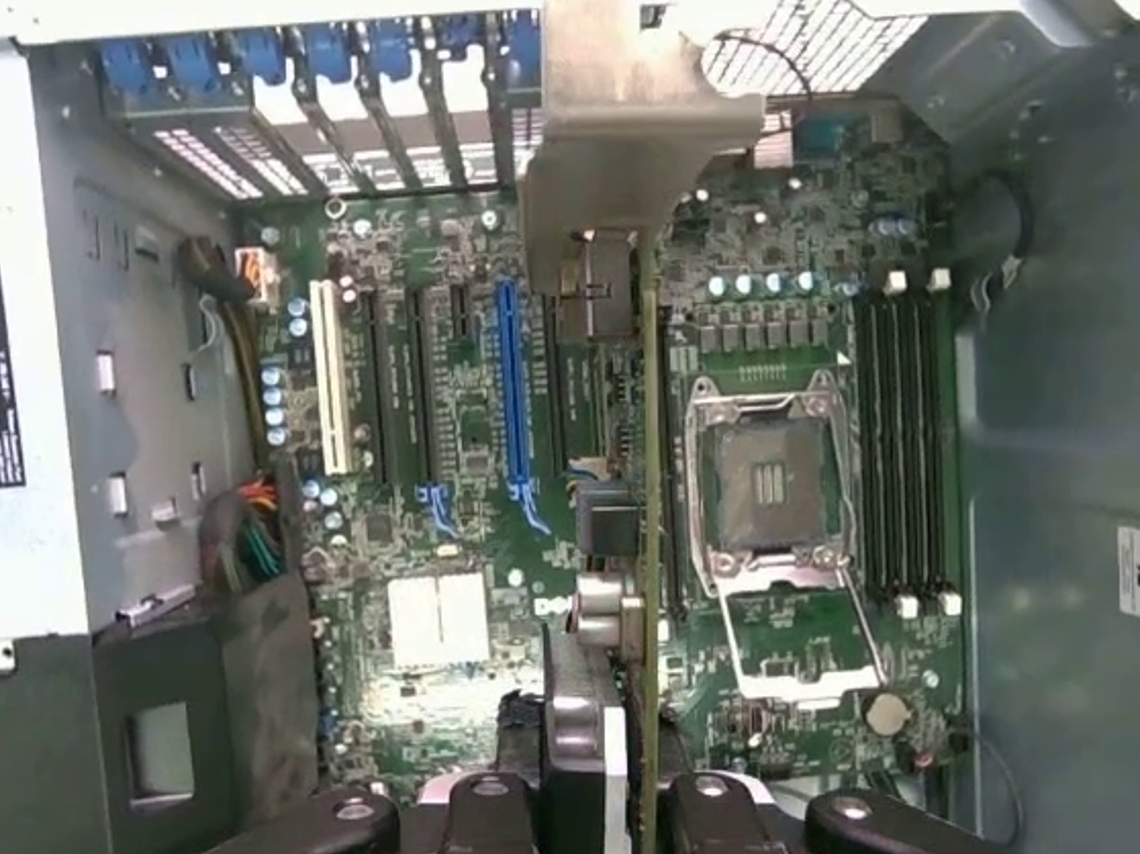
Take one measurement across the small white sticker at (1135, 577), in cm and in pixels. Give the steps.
True span ≈ 3.0 cm
Opposite edges: (1135, 526), (1135, 615)
Apparent span = 615 − 526 = 89 px
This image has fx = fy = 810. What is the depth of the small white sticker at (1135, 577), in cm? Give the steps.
Distance from the camera = focal length × true span ÷ apparent span = 810 × 3.0 ÷ 89 = 27.3 cm
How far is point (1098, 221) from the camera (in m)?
0.271
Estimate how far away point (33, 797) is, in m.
0.229
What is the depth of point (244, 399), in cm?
36.4
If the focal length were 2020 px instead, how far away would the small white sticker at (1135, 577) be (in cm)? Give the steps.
Distance from the camera = focal length × true span ÷ apparent span = 2020 × 3.0 ÷ 89 = 68.1 cm
